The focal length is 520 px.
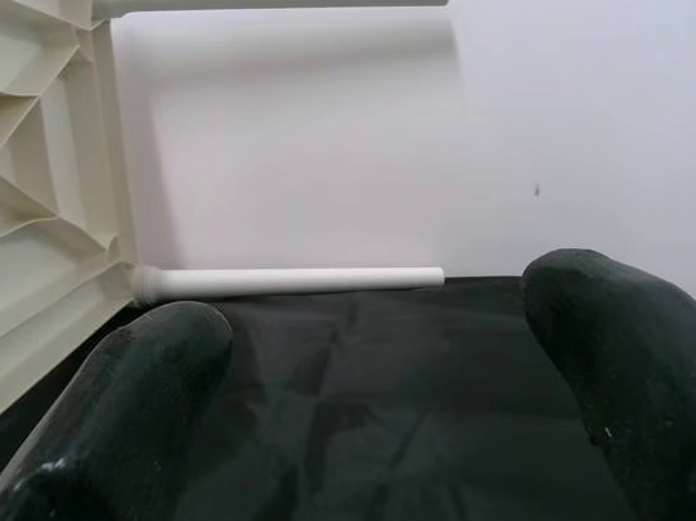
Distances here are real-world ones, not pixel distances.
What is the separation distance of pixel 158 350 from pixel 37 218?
15.39 inches

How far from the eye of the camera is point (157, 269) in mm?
635

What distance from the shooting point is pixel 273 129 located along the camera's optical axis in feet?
2.039

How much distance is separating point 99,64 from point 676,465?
55.4 centimetres

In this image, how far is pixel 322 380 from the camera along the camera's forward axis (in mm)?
396

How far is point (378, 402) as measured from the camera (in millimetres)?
363

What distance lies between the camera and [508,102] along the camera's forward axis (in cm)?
61.1

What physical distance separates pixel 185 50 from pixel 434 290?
0.408 m

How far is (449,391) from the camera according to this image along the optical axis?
378mm

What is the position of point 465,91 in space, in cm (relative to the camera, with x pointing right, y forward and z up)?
(13.6, 60.8, 19.8)

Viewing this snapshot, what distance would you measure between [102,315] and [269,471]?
0.321 meters

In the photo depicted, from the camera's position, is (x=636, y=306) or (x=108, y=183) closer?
(x=636, y=306)

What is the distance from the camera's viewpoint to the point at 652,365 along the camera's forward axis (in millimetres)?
68

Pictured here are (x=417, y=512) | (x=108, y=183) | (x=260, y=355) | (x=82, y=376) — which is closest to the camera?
(x=82, y=376)

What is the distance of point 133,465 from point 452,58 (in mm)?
611

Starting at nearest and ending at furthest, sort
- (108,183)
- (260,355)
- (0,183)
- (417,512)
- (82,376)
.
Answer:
(82,376) < (417,512) < (0,183) < (260,355) < (108,183)

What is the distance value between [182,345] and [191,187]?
60.0 centimetres

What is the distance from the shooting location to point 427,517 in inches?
9.95

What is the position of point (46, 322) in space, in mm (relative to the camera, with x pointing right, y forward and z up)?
(-252, 422, -52)

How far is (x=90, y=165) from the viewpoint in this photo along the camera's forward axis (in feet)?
1.647

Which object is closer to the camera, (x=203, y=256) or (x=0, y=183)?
(x=0, y=183)

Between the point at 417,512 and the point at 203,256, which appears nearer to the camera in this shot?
the point at 417,512

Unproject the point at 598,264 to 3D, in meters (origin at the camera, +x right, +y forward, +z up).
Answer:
(0.041, 0.086, -0.001)
